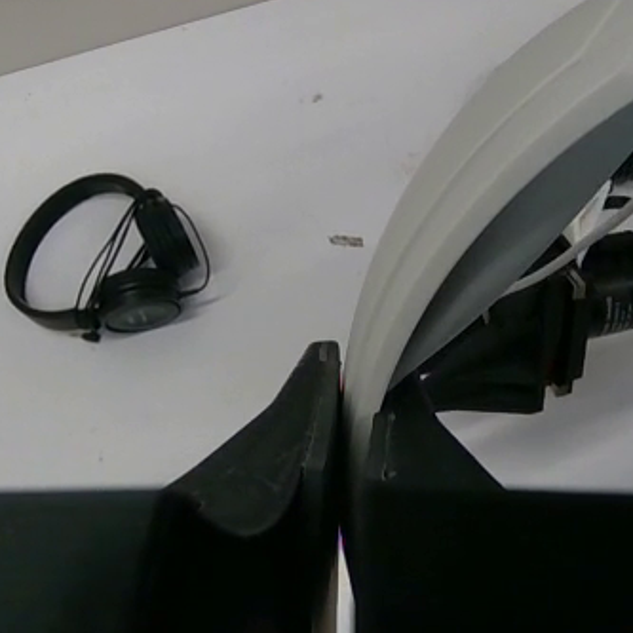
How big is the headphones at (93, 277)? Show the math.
Actual span ~ 14.2 cm
Edge pixels: (48, 326), (165, 200)
Span in pixels = sqrt((165 - 48)**2 + (326 - 200)**2) = 172 px
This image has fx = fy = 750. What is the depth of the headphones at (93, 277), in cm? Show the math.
Depth = focal length * actual span / span in pixels = 750 * 14.2 / 172 = 61.9 cm
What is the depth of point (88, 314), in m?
0.602
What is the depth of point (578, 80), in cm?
9.8
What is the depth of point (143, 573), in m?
0.039
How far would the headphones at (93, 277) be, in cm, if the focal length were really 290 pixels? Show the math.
Depth = focal length * actual span / span in pixels = 290 * 14.2 / 172 = 23.9 cm
